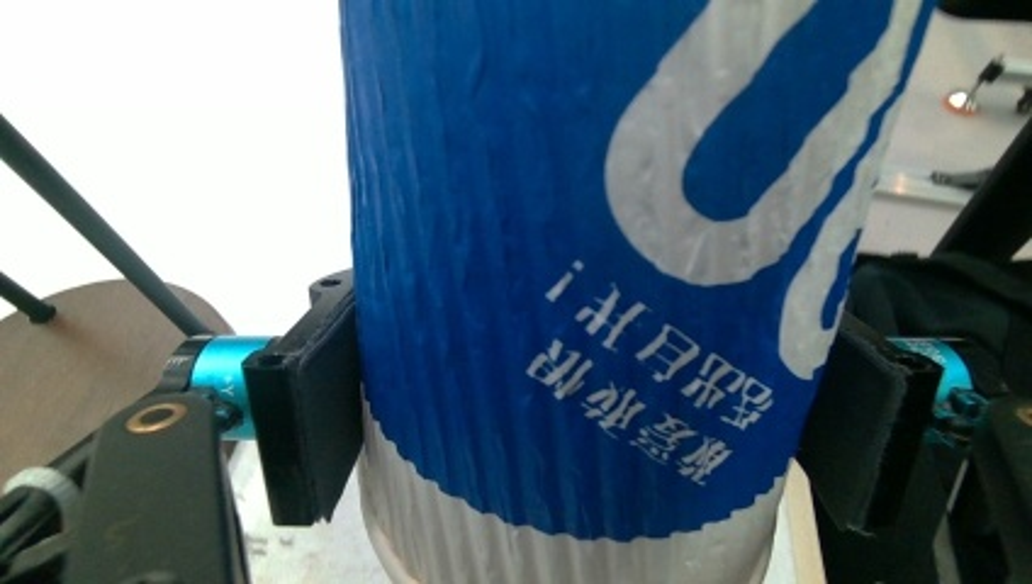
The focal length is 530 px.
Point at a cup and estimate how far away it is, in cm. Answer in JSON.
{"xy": [585, 266], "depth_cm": 5.2}
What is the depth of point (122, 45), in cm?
30.8
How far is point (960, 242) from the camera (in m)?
0.389
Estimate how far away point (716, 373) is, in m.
0.057
